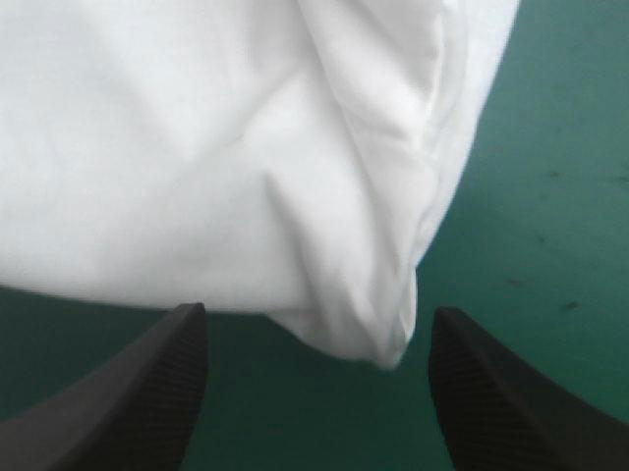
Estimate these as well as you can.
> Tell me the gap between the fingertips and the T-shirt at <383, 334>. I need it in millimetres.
~30 mm.
